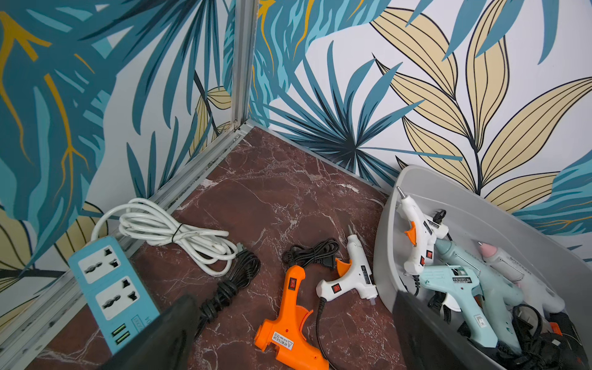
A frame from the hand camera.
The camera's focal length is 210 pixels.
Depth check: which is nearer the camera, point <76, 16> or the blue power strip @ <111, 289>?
point <76, 16>
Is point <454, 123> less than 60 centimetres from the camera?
Yes
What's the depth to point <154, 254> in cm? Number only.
31
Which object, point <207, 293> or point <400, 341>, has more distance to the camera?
point <207, 293>
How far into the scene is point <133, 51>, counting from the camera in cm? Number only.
26
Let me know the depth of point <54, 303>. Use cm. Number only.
28
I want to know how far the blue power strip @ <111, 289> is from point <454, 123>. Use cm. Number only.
61
